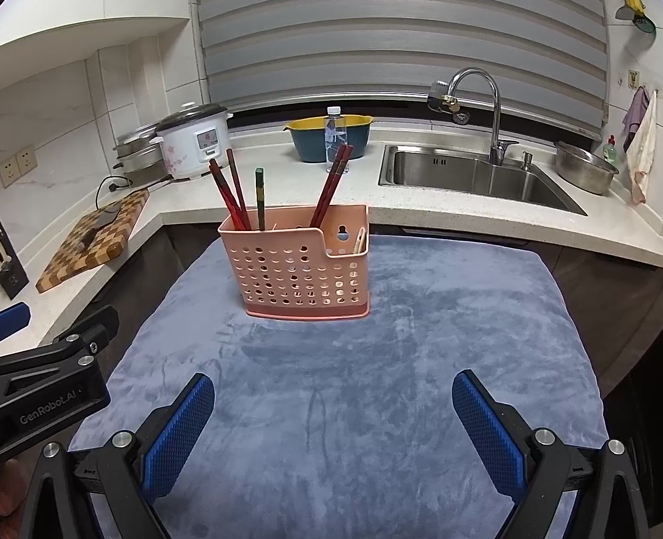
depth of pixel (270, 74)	961 mm.
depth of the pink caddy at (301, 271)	363 mm.
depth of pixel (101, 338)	110 mm.
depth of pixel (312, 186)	685 mm.
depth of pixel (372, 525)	188 mm.
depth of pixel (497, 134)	790 mm.
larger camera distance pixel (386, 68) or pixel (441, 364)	Pixel (386, 68).
